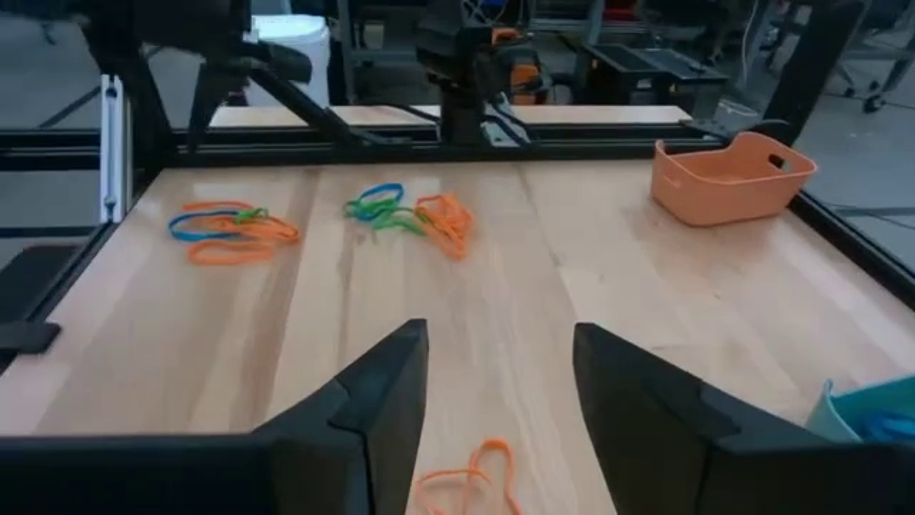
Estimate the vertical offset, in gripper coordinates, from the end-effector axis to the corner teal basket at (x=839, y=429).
11.7 cm down
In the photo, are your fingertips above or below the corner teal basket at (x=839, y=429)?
above
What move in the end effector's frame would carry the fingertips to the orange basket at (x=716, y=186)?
24.1 cm right, 3.7 cm down and 35.4 cm forward
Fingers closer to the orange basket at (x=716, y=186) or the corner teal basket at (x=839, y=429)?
the corner teal basket
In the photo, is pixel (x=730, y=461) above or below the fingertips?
below
